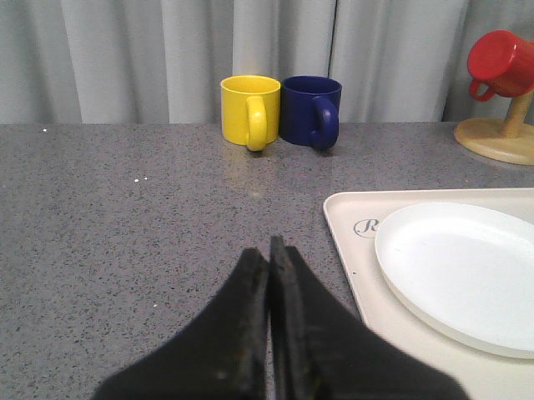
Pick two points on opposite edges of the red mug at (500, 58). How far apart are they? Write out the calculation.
Actual size ≈ 8.1 cm
Edge pixels: (500, 30), (500, 94)
Size in pixels = 94 − 30 = 64 px
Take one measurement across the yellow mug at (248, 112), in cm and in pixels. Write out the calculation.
Actual size ≈ 8.4 cm
Edge pixels: (221, 112), (279, 112)
Size in pixels = 279 − 221 = 58 px
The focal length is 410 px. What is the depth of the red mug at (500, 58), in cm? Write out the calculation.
Depth = focal length × actual size ÷ size in pixels = 410 × 8.1 ÷ 64 = 51.9 cm
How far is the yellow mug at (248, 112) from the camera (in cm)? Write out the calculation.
Depth = focal length × actual size ÷ size in pixels = 410 × 8.4 ÷ 58 = 59.4 cm
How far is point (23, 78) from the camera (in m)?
0.634
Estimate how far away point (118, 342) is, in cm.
30.4
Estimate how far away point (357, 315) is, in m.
0.330
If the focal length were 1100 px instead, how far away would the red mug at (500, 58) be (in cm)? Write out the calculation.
Depth = focal length × actual size ÷ size in pixels = 1100 × 8.1 ÷ 64 = 139.2 cm
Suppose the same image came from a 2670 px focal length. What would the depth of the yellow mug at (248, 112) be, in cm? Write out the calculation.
Depth = focal length × actual size ÷ size in pixels = 2670 × 8.4 ÷ 58 = 386.7 cm
